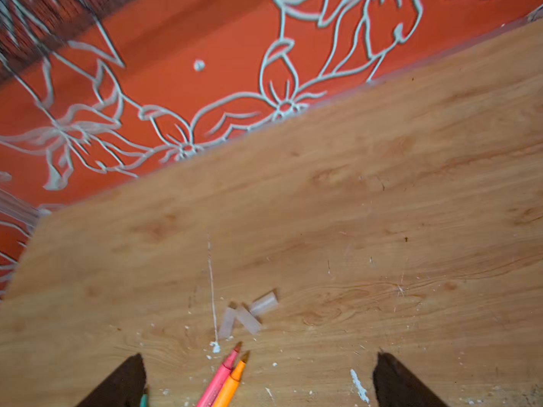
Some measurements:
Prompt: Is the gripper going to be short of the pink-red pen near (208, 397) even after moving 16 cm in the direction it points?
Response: No

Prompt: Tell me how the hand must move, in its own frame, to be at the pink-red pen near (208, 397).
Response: Left: 5.8 cm, then down: 22.0 cm, then forward: 12.0 cm

